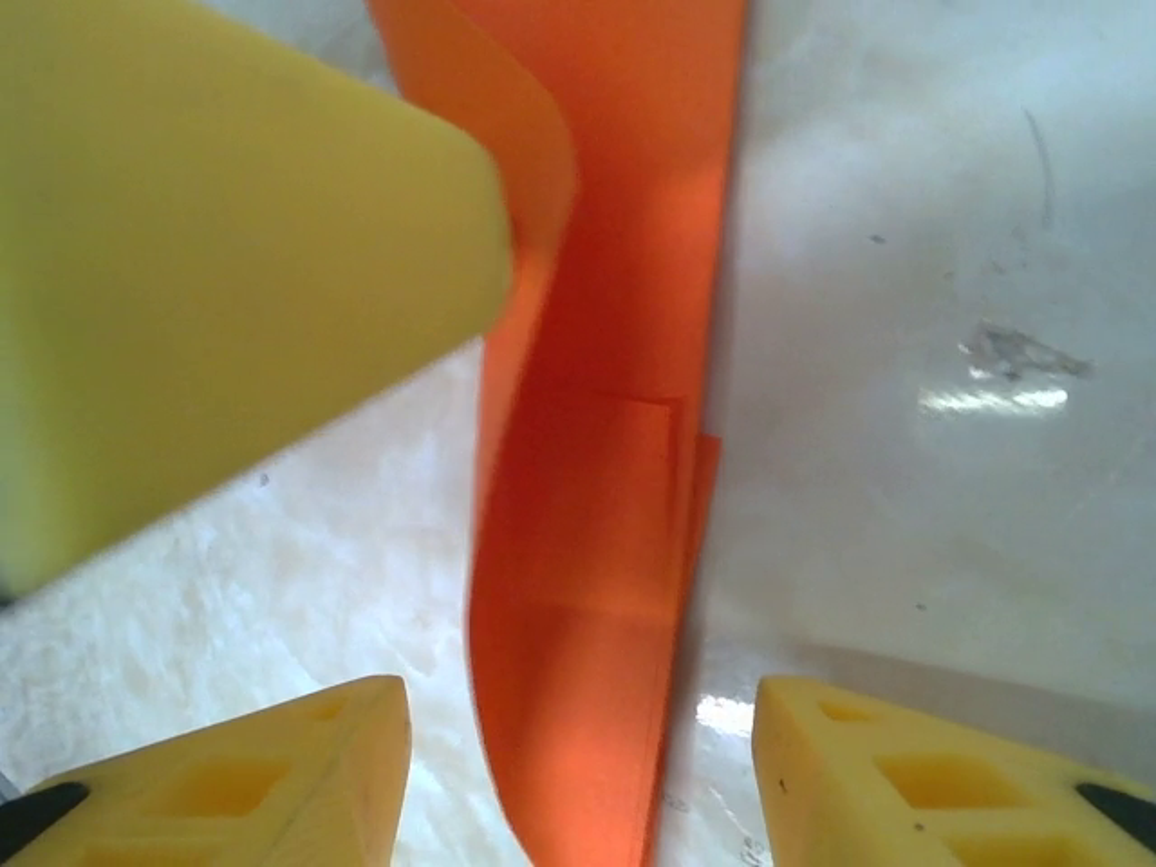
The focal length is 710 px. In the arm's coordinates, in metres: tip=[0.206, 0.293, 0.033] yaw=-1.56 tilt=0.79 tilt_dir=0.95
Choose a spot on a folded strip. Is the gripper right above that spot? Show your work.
Folded strip: pixel (596, 542)
Going straight down, the gripper lands at: (680, 661)
Gap right in the image ≈ -0.015 m
Gap up in the image ≈ 0.017 m
Image right, in the arm's axes = (cos(yaw), sin(yaw)) = (cos(-1.56), sin(-1.56)) = (0.011, -1.000)
Image up, in the arm's axes = (-sin(yaw), cos(yaw)) = (1.000, 0.011)
Move = gap right × image right + gap up × image up = -0.015 × (0.011, -1.000) + 0.017 × (1.000, 0.011) = (0.017, 0.015) m
Goal = tip + move = (0.206, 0.293) + (0.017, 0.015) = (0.223, 0.308) m
Length of the move = √(0.017² + 0.015²) = 0.023 m
Lined up (within 0.02 m)? 0.023 ≥ 0.02, so no
